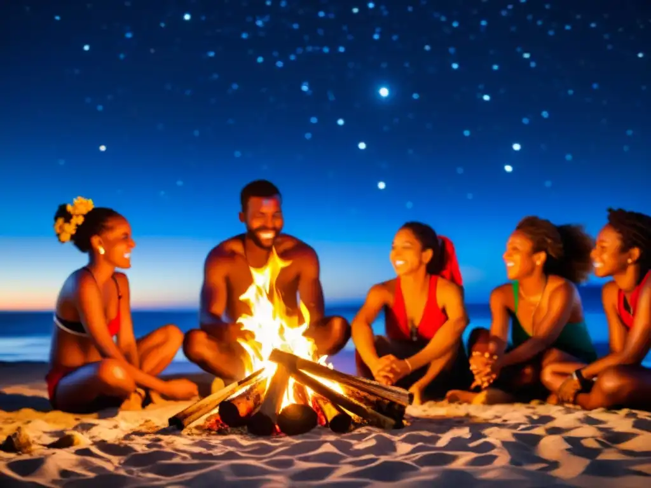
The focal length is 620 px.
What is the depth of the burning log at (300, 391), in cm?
450.8
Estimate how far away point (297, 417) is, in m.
4.004
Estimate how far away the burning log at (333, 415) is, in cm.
406.6
